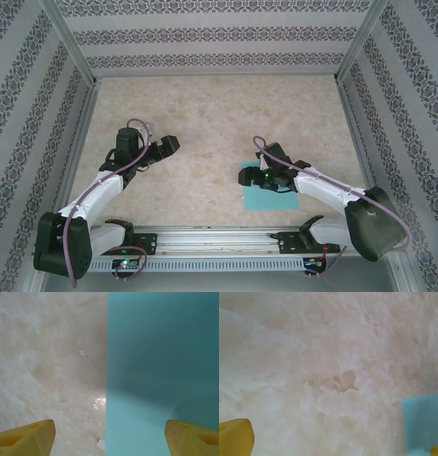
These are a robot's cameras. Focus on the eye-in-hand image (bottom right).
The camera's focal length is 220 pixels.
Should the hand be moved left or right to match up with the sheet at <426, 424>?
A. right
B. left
A
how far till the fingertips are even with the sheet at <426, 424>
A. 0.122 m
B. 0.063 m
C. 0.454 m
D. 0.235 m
D
